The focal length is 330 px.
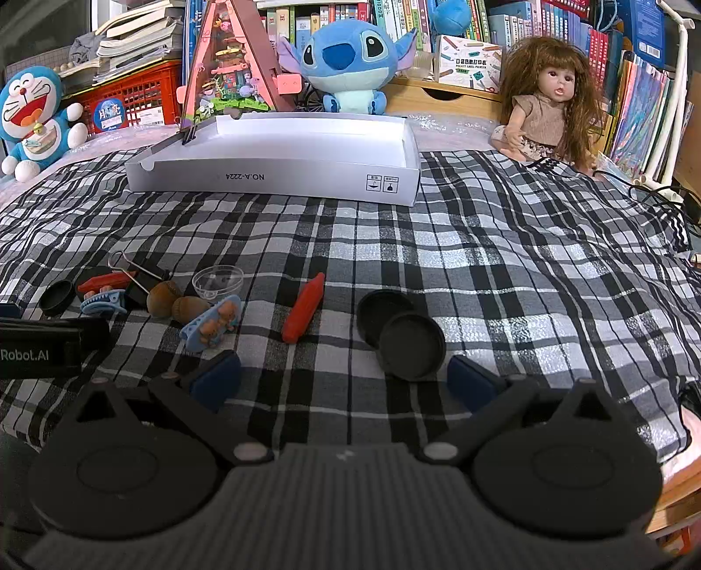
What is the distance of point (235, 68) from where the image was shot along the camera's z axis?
16.17 inches

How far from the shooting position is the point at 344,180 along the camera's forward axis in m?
0.263

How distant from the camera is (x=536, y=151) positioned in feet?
1.389

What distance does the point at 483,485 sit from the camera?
0.138ft

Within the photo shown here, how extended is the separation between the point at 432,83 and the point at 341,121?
0.206m

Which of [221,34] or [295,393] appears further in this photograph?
[221,34]

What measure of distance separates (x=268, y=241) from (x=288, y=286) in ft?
0.158

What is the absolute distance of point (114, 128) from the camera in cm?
52.6

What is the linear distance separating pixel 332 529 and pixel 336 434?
0.308 feet

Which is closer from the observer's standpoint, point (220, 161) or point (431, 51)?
point (220, 161)

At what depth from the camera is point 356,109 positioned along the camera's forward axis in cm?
43.7

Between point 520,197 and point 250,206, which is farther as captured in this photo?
point 520,197

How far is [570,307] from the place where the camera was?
0.178 meters

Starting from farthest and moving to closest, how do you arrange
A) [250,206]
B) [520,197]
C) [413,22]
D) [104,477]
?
[413,22] > [520,197] > [250,206] > [104,477]

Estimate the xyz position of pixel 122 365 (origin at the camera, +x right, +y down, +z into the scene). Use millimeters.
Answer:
(-119, 45, 140)

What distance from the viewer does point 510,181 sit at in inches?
13.21

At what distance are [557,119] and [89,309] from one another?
626 mm

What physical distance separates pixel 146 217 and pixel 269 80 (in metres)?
0.307

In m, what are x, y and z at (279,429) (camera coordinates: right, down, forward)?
(-0.028, 0.063, 0.126)

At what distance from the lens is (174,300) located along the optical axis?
0.167m

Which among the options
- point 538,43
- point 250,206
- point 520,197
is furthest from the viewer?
point 538,43

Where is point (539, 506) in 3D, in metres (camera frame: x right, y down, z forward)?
(0.030, 0.035, 0.034)

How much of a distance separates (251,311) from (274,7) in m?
0.579
